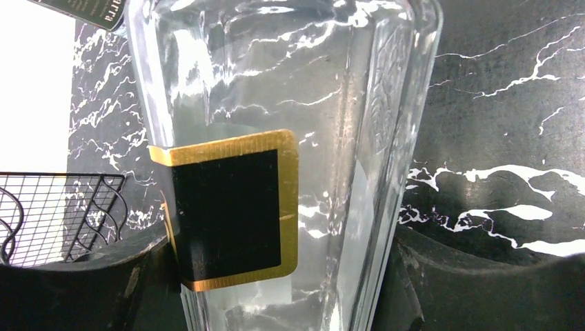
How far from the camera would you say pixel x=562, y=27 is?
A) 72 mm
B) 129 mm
B
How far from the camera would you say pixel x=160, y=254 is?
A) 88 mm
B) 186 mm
A
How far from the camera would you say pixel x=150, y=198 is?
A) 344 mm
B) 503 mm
A
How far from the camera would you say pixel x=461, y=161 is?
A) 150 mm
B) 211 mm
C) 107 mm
A
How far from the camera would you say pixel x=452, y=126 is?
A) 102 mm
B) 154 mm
B
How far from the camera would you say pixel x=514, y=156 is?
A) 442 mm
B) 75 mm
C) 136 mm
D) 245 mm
C
